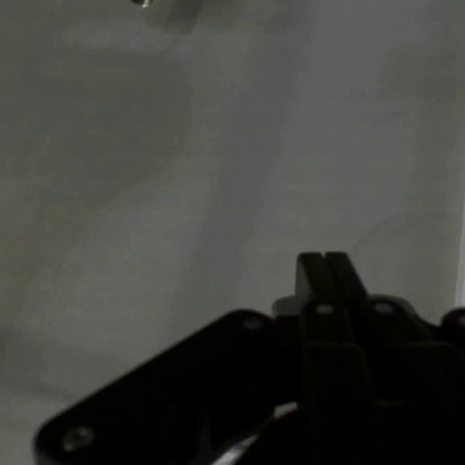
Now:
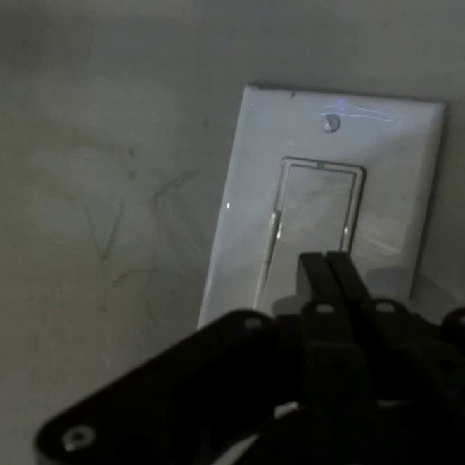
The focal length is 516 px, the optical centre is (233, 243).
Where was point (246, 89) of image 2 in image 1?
hidden
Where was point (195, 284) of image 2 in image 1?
out of view
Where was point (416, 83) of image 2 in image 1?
hidden
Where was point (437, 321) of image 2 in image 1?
on the gripper
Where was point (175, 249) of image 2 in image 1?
out of view
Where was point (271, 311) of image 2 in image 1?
on the gripper
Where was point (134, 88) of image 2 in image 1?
hidden
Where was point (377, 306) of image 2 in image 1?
on the gripper
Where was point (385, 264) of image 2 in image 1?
out of view
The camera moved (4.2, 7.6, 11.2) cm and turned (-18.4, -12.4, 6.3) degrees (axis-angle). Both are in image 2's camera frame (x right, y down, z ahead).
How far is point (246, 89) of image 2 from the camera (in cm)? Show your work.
In image 1: hidden, so can't triangulate
Depth ~ 21.7 cm
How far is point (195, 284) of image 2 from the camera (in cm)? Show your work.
In image 1: out of view, so can't triangulate
Depth ~ 22.3 cm
